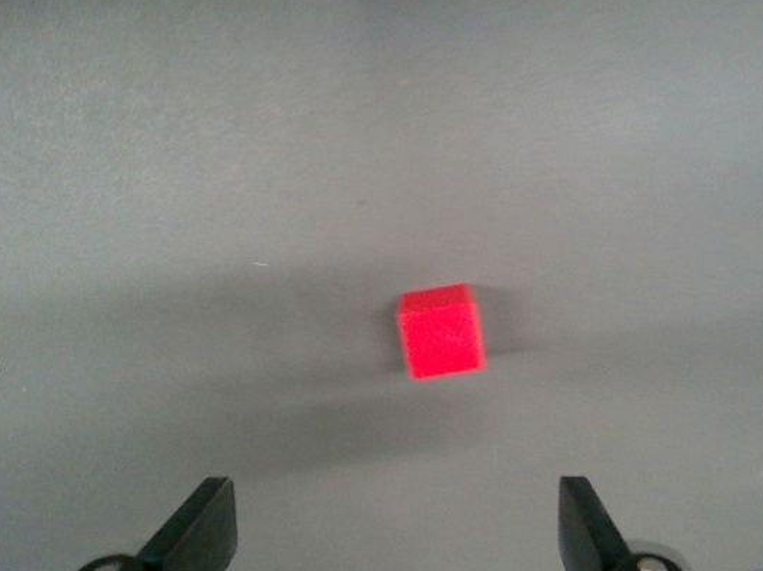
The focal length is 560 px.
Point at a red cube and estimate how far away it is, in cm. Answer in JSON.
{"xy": [439, 321], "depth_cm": 25.7}
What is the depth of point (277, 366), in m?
0.299
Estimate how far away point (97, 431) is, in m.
0.308
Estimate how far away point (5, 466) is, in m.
0.313
